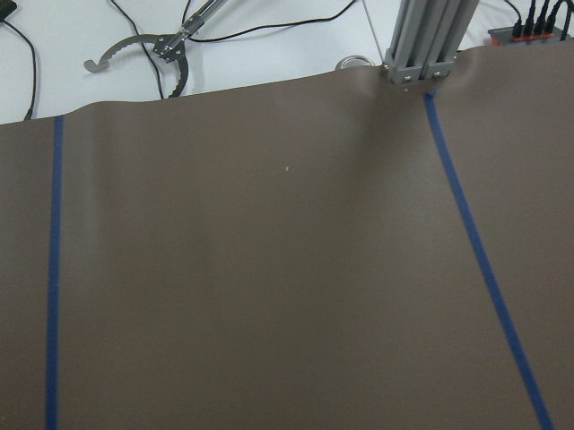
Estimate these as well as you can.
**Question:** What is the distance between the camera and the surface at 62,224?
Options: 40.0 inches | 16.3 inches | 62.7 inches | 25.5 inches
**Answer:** 16.3 inches

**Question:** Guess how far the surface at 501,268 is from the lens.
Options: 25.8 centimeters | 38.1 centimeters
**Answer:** 38.1 centimeters

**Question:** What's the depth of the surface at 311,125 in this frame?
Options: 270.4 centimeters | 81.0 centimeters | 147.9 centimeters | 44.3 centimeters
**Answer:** 44.3 centimeters

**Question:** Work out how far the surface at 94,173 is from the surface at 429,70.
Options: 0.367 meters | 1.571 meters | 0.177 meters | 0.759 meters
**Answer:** 0.367 meters

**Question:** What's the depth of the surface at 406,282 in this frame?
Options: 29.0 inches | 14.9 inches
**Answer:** 14.9 inches

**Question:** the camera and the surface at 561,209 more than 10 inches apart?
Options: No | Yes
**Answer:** Yes

